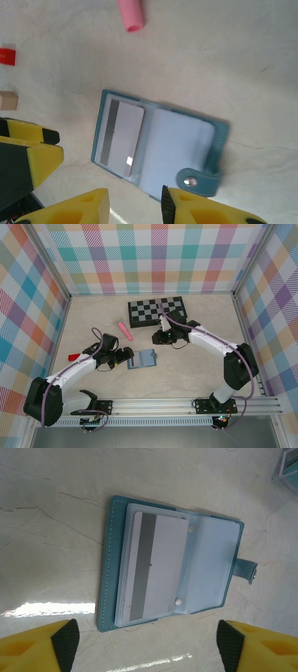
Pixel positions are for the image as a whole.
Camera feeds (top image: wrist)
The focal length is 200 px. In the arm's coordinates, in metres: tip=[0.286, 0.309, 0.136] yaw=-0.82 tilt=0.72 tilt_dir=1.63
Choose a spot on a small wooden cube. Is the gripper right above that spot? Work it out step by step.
Small wooden cube: at (8, 100)
Where the gripper would land: (203, 157)
Offset right in the image ≈ -0.380 m
Offset up in the image ≈ 0.077 m
Image right, in the arm's axes = (cos(yaw), sin(yaw)) = (cos(-0.82), sin(-0.82)) = (0.682, -0.731)
Image up, in the arm's axes = (-sin(yaw), cos(yaw)) = (0.731, 0.682)
Move = offset right × image right + offset up × image up = -0.380 × (0.682, -0.731) + 0.077 × (0.731, 0.682) = (-0.203, 0.330) m
Goal = tip + move = (0.286, 0.309) + (-0.203, 0.330) = (0.083, 0.639) m
Distance to move = √((-0.203)² + 0.330²) = 0.387 m
Lined up (within 0.02 m)? 0.387 ≥ 0.02, so no
